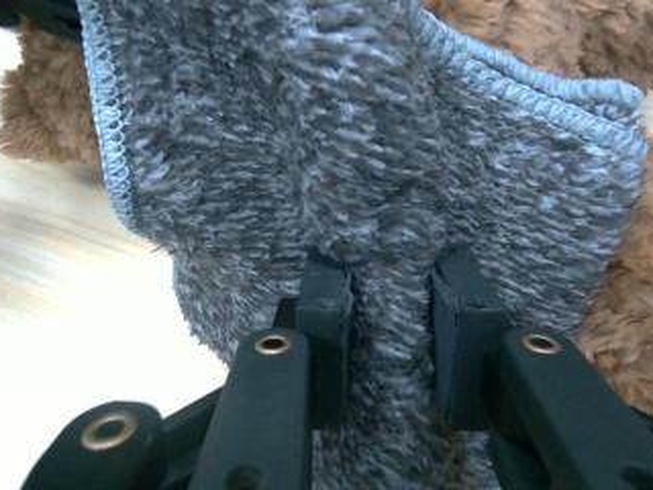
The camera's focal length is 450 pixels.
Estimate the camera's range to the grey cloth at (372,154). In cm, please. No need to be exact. 8 centimeters from the camera.
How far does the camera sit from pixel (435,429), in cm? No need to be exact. It's about 9 centimeters away.
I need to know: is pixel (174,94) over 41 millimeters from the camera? yes
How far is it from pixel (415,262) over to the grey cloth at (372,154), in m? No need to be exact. I get 0.02 meters.
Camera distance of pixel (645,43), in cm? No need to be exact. Estimated at 15 centimeters.
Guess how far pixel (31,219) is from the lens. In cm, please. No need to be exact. Its depth is about 25 centimeters.
